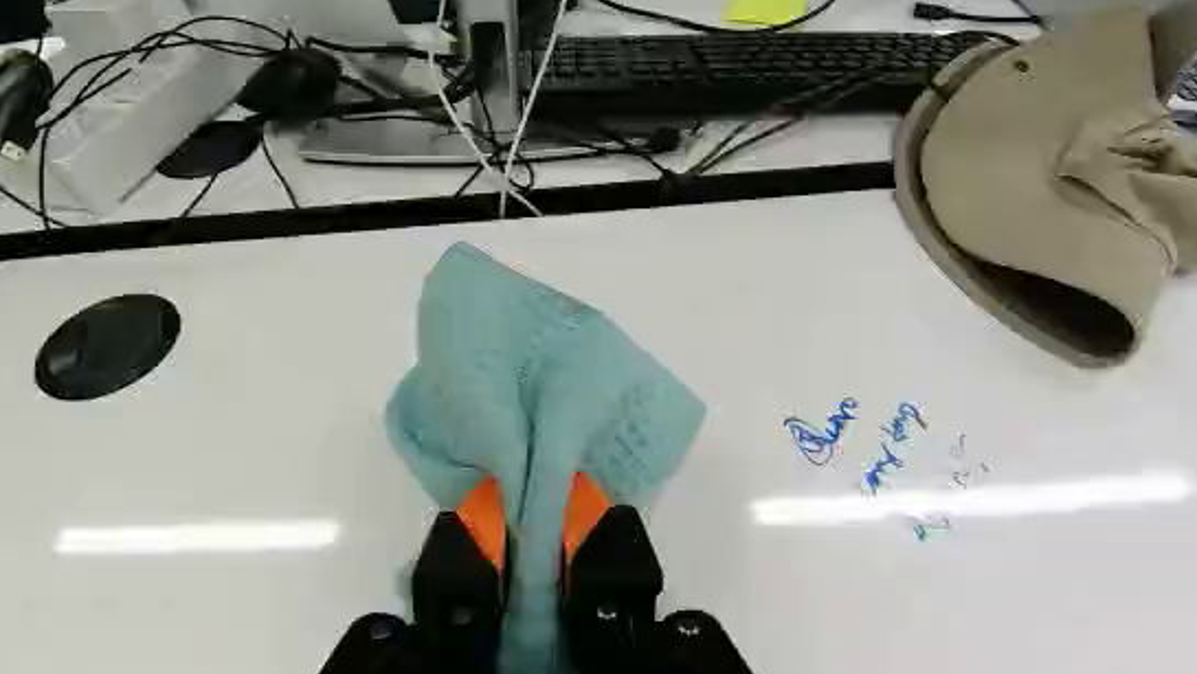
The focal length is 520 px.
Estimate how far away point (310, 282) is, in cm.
35.8
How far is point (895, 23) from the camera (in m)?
0.525
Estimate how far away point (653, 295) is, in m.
0.338
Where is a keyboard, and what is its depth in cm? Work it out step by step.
Pixel: (712, 75)
Endpoints: (544, 79), (937, 69)
Size in the image = sqrt((937 - 544)**2 + (79 - 69)**2) = 393 px
Real size ~ 31.9 cm
Depth = focal length * real size / size in the image = 520 * 31.9 / 393 = 42.2 cm
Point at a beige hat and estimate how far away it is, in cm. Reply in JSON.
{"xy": [1053, 192], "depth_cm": 34.2}
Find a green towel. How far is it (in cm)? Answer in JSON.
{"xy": [526, 389], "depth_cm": 15.9}
